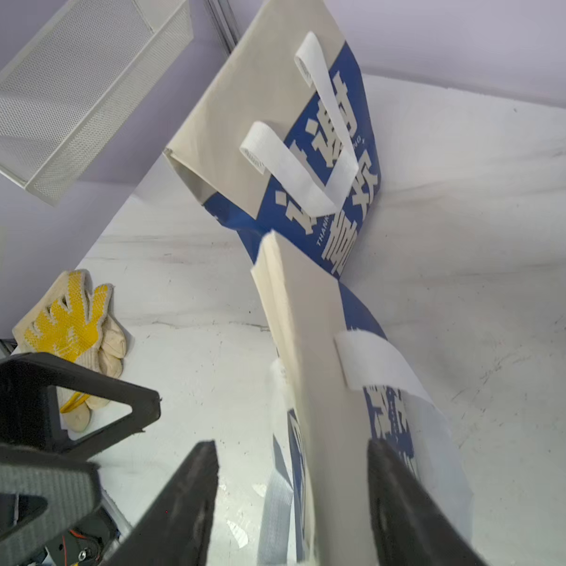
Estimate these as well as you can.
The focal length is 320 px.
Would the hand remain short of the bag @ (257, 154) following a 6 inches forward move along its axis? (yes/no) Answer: yes
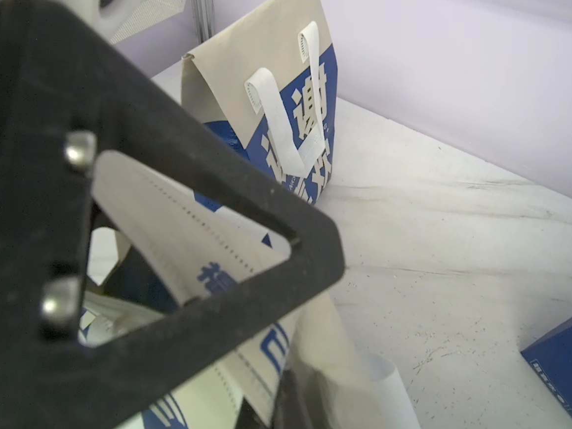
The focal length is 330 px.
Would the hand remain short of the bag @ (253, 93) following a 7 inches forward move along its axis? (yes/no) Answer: yes
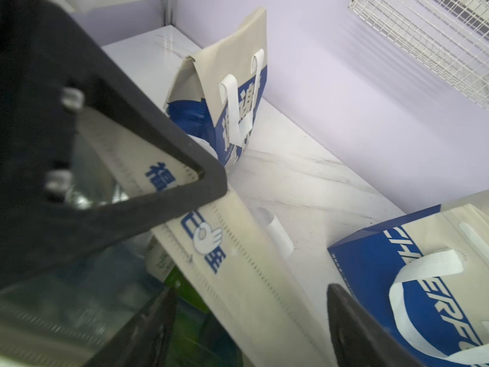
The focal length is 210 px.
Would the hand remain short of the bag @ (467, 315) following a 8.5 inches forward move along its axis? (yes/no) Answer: no
